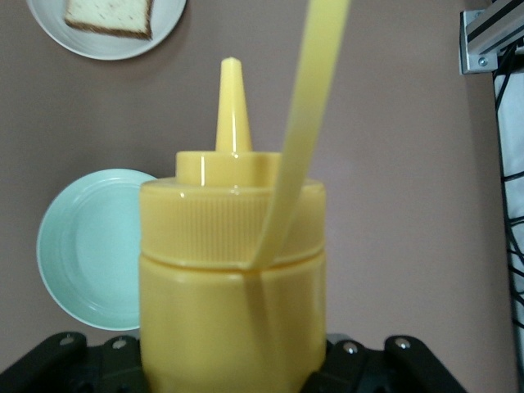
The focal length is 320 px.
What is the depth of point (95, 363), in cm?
10.0
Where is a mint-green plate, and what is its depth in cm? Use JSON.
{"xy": [88, 243], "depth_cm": 40.5}
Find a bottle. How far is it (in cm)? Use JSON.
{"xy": [228, 327], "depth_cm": 8.0}
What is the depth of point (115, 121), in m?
0.413
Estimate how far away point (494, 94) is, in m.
0.427
